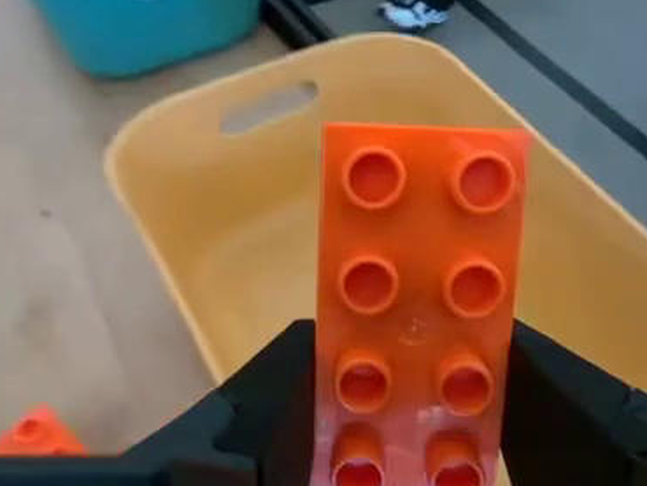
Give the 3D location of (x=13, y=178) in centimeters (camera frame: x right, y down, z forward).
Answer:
(-15.6, -3.3, 29.0)

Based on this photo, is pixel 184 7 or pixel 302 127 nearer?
pixel 302 127

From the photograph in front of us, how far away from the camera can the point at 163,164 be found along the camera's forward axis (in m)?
0.213

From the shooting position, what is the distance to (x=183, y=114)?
0.685ft

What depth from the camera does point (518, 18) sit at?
1.792 meters

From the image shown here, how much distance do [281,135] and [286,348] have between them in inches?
6.29

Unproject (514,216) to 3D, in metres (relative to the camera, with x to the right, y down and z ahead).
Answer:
(0.030, -0.004, 0.088)

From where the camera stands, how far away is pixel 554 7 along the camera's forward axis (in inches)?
71.87

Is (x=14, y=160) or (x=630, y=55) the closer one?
(x=14, y=160)

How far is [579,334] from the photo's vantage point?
21.5 cm

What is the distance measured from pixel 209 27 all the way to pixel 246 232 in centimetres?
13.9

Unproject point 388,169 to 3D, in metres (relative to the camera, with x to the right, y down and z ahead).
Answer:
(0.010, -0.011, 0.087)

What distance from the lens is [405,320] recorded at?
9.1 cm

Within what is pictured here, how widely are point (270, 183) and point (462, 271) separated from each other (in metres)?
0.172

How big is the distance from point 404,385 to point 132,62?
28.5 cm

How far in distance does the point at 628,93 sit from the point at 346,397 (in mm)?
1779

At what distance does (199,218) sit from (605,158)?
144.4cm

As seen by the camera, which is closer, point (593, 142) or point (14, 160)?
point (14, 160)

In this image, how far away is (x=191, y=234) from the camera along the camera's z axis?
0.245 m

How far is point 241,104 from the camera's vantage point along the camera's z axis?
0.720 feet

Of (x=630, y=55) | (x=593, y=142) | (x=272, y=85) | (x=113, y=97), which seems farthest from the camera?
(x=630, y=55)

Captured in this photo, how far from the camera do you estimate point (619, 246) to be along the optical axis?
0.605 ft

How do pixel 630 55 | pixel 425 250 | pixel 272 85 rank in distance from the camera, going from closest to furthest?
1. pixel 425 250
2. pixel 272 85
3. pixel 630 55
